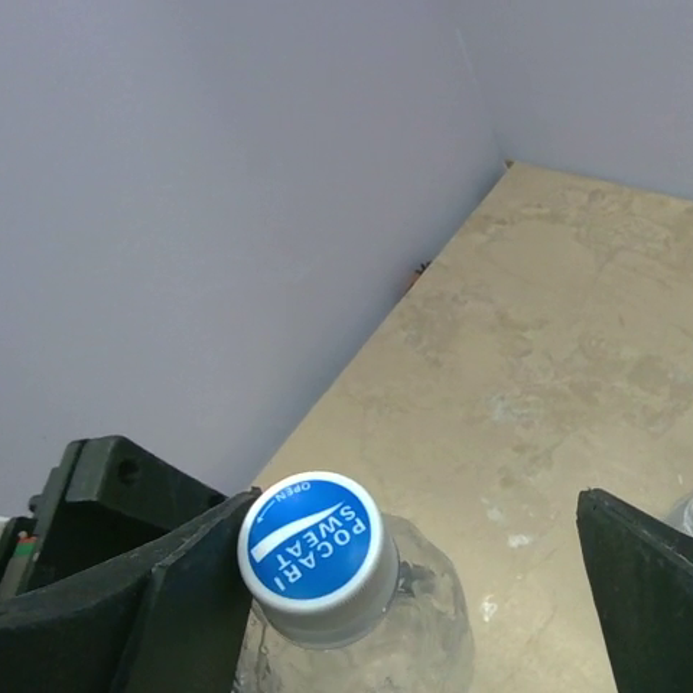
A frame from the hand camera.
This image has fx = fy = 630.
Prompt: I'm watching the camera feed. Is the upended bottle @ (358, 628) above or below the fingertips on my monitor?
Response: In the picture, the upended bottle @ (358, 628) is below the fingertips.

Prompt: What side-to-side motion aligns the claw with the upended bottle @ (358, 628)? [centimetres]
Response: 1.3 centimeters left, more or less.

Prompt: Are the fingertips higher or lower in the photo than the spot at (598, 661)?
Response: The fingertips are higher in the photo.

